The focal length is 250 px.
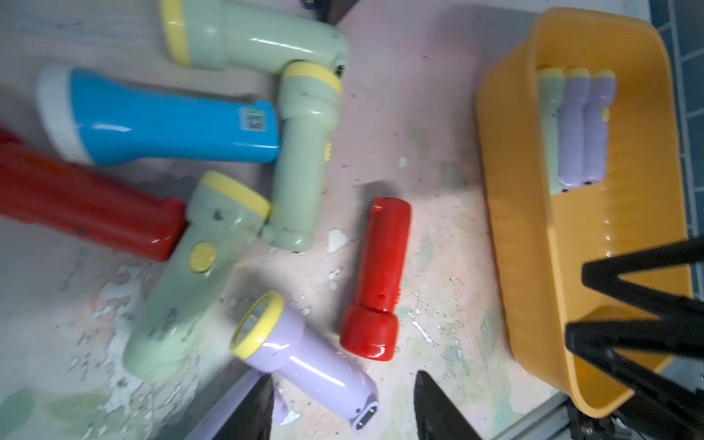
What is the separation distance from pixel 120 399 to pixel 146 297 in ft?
0.212

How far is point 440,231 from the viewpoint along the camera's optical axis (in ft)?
0.840

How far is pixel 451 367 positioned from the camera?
0.261 meters

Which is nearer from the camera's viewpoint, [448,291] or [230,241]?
[230,241]

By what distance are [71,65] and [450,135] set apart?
11.96 inches

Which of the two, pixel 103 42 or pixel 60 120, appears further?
pixel 103 42

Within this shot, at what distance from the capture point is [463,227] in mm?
267

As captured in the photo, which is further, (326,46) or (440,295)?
(440,295)

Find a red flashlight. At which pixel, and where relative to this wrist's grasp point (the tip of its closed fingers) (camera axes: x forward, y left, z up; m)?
[374, 278], offset (0.099, -0.024, 0.018)

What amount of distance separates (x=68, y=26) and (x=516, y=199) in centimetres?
35.6

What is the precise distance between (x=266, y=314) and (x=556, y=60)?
1.279 feet

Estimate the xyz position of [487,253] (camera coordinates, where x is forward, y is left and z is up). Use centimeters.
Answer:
(27.9, -16.3, -2.0)

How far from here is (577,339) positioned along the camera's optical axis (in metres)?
0.150

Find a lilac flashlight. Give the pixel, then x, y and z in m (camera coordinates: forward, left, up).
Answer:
(301,357), at (0.170, 0.029, -0.079)

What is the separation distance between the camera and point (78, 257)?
0.158m

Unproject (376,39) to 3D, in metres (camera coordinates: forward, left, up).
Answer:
(0.231, -0.031, 0.172)

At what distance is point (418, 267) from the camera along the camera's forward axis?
0.247 m

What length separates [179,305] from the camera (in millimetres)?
144

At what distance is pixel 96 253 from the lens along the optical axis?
161mm
